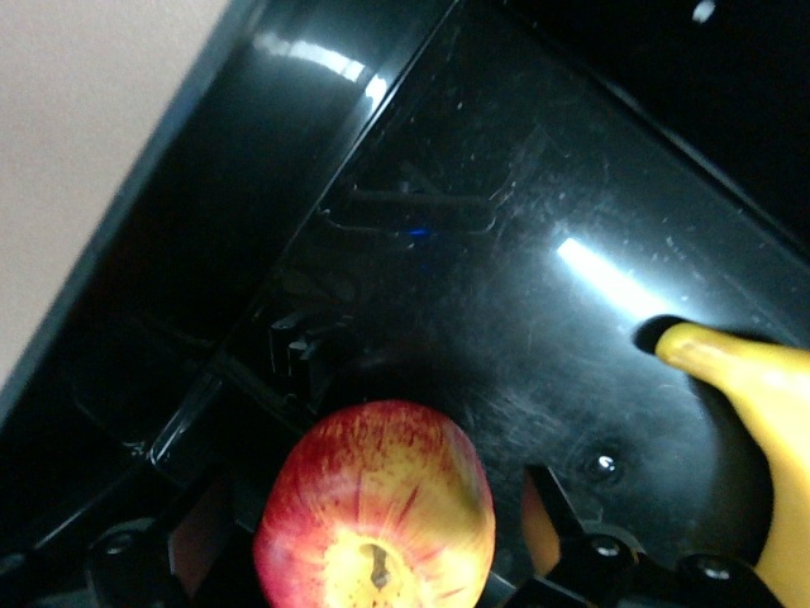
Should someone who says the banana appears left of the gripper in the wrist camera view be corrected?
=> yes
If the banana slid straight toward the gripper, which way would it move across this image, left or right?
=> left
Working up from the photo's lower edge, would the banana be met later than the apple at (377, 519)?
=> yes
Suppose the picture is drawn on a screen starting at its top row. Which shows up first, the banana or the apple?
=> the banana
